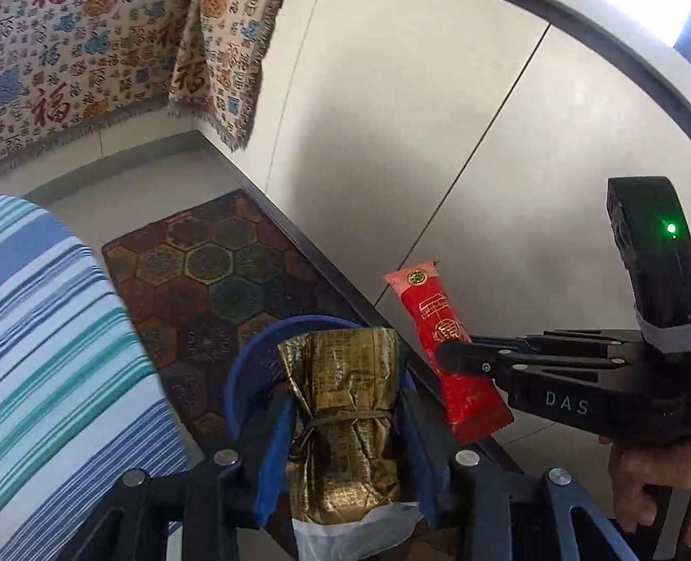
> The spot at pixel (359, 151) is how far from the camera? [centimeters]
53.1 centimeters
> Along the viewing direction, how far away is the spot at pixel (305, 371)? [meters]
0.111 meters
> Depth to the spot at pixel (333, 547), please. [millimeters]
81 millimeters
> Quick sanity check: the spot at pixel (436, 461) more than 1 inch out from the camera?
yes
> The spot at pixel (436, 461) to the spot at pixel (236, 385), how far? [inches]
12.5 inches
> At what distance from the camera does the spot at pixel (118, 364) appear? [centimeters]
12.7 centimeters
